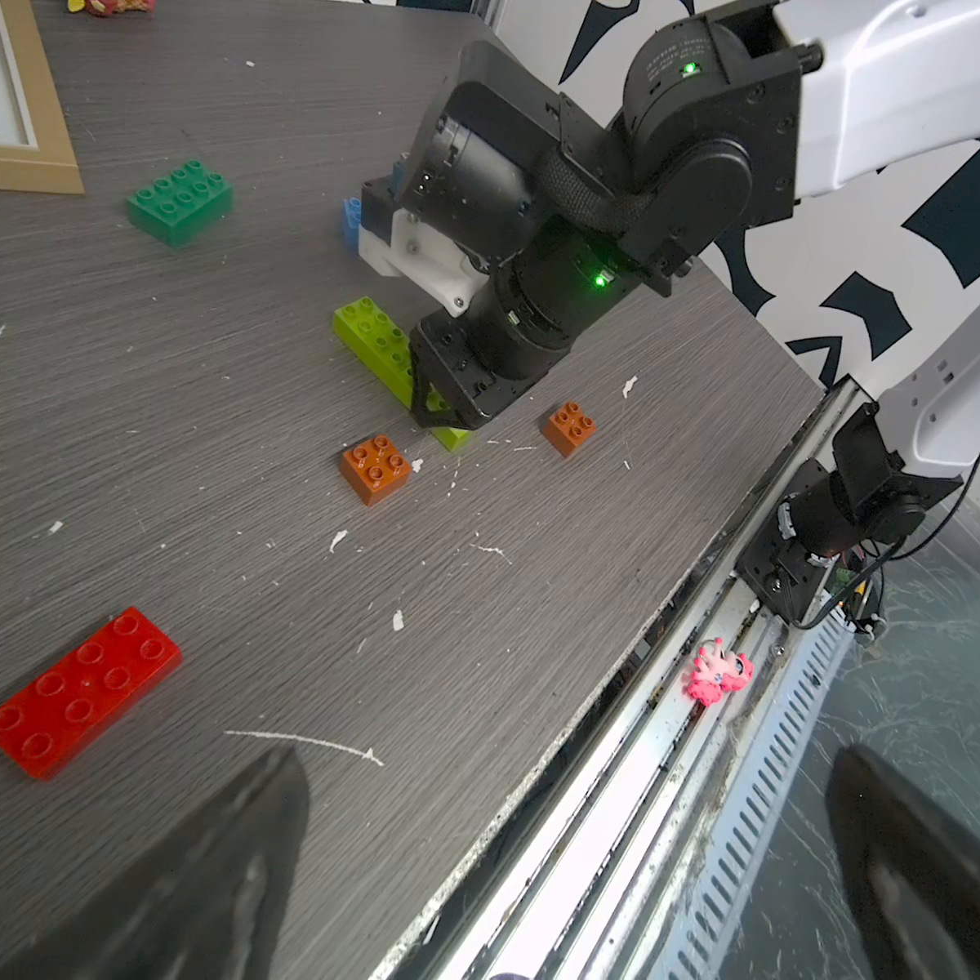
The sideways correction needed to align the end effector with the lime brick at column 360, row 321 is 0.145 meters to the left.
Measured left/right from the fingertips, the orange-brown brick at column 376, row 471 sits 0.116 meters to the left.
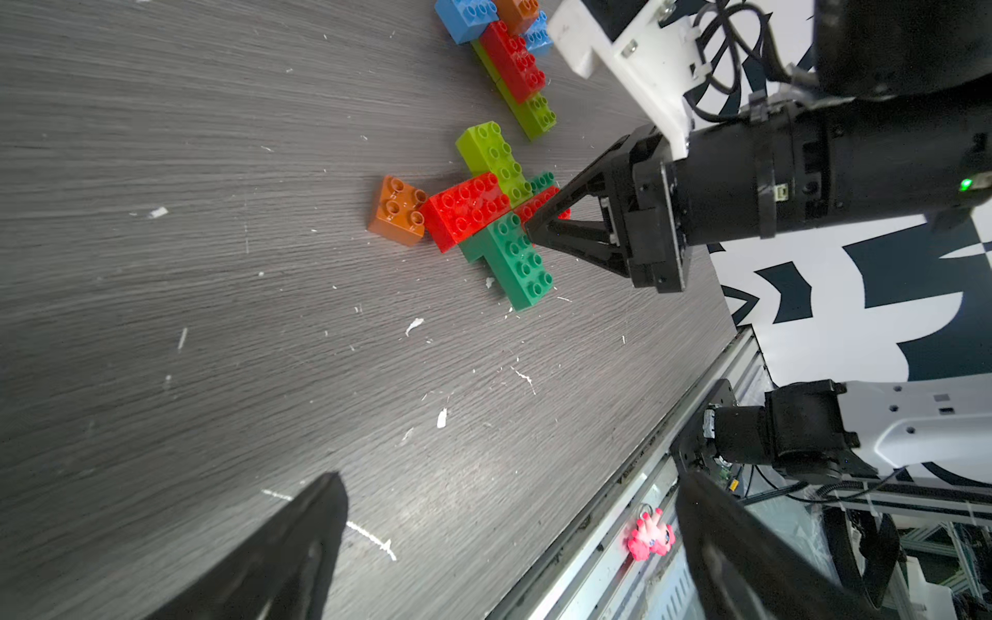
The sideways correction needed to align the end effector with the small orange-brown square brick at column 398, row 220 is 0.069 meters to the left.
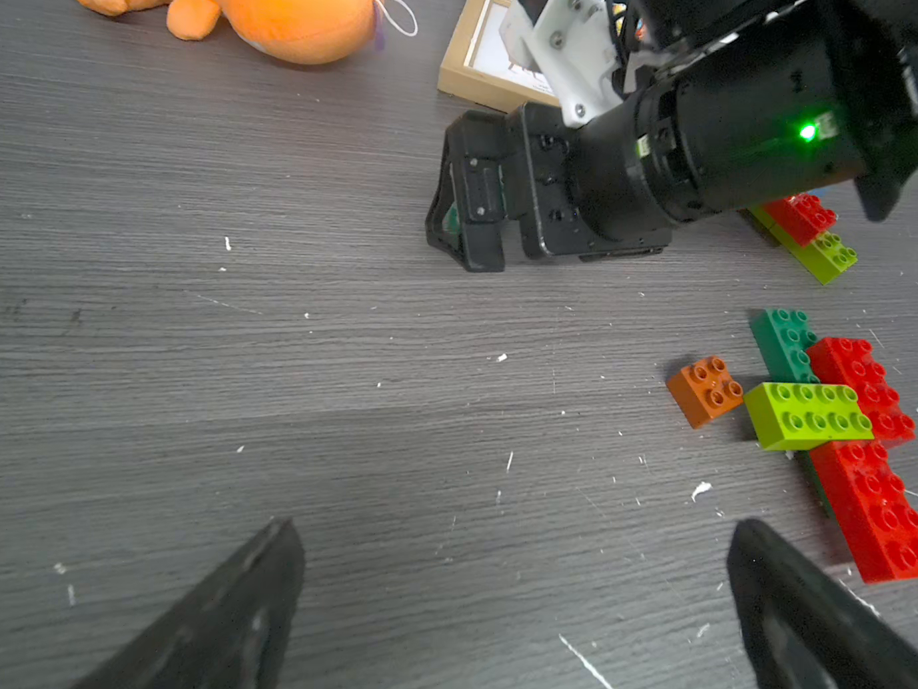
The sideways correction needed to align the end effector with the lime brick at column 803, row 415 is 0.170 meters to the right.
